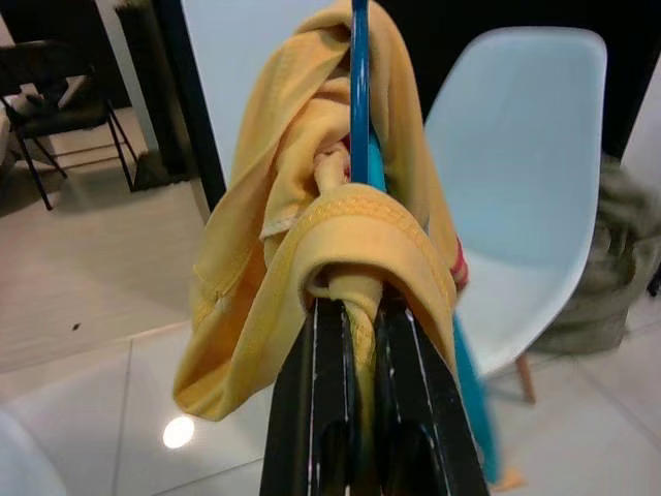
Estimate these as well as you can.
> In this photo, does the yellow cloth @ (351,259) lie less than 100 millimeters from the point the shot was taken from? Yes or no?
Yes.
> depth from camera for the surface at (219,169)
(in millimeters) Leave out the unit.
979
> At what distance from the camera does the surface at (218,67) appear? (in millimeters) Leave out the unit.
857
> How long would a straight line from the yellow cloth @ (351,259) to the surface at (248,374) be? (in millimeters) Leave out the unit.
69
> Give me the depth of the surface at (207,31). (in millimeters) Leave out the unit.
802
